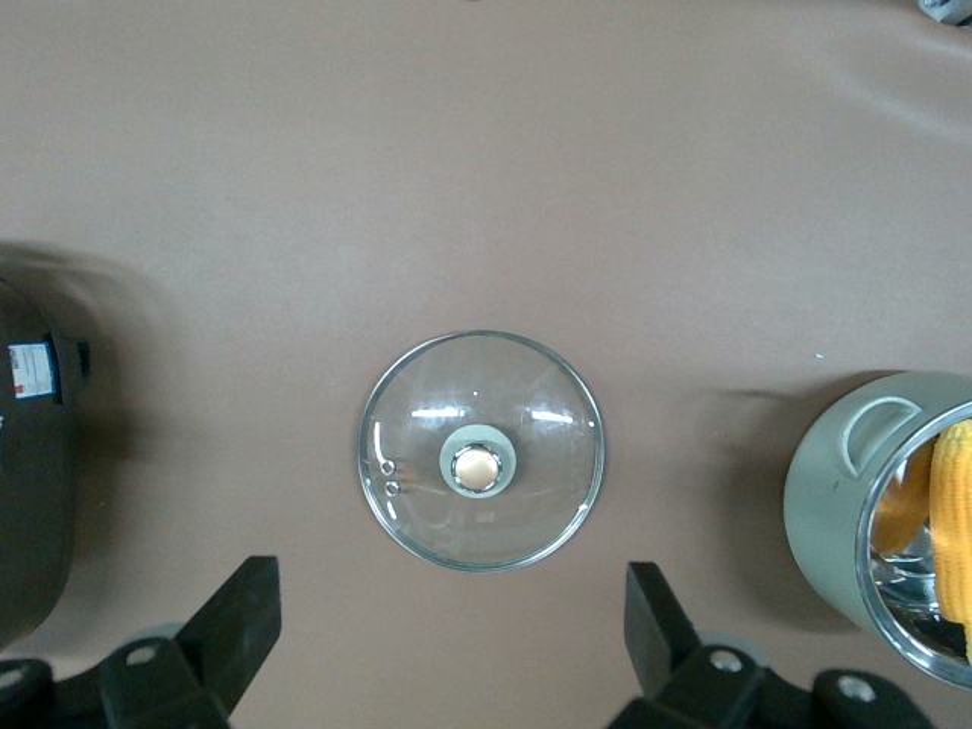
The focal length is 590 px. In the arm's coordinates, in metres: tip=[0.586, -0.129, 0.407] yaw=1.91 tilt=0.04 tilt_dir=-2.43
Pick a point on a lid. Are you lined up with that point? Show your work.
Lid: pixel (480, 441)
Spot straight below the gripper: (487, 413)
Gap right in the picture ≈ -0.006 m
Gap up in the picture ≈ -0.021 m
Picture right, in the arm's axes = (cos(yaw), sin(yaw)) = (cos(1.91), sin(1.91)) = (-0.333, 0.943)
Picture up, in the arm's axes = (-sin(yaw), cos(yaw)) = (-0.943, -0.333)
Move = gap right · picture right + gap up · picture up = -0.006 · (-0.333, 0.943) + (-0.021) · (-0.943, -0.333) = (0.022, 0.001) m
New position = tip + move = (0.586, -0.129) + (0.022, 0.001) = (0.608, -0.128) m
Length of the move = √(0.022² + 0.001²) = 0.022 m
Lined up (within 0.02 m)? 0.022 ≥ 0.02, so no
